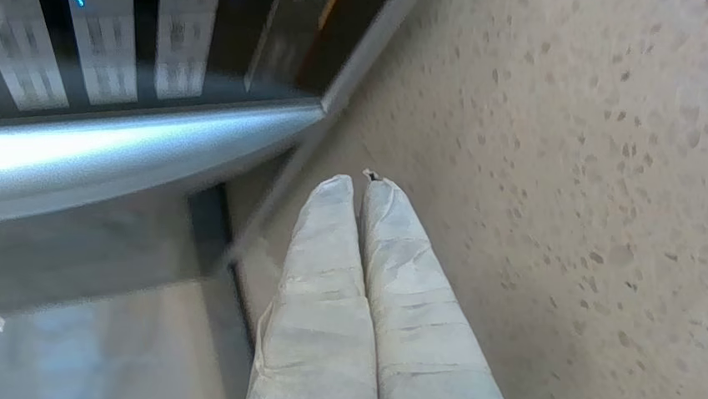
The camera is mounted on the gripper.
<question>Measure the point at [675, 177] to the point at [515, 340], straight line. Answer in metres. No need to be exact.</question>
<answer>0.08 m</answer>
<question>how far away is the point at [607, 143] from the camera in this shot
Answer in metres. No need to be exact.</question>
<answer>0.15 m</answer>
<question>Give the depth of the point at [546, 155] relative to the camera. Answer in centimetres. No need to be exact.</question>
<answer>17 cm</answer>
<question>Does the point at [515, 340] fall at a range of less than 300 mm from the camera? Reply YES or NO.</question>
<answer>YES</answer>
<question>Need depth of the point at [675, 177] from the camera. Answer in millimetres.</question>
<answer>138 mm</answer>
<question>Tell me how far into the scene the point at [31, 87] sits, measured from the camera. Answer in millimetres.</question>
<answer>155 mm</answer>
